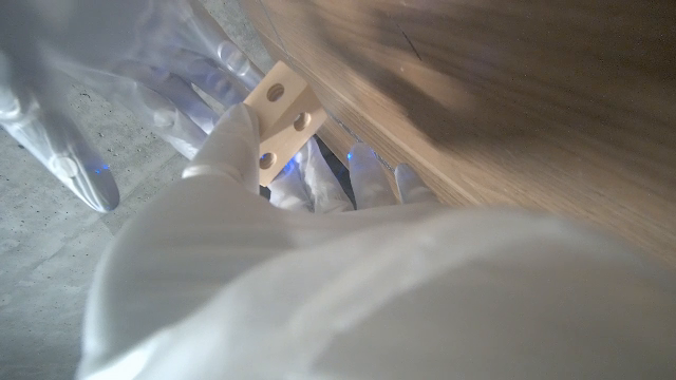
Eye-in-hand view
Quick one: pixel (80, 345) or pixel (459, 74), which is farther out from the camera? pixel (80, 345)
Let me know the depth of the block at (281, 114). 12.8 cm
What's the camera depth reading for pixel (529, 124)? 11.9 cm
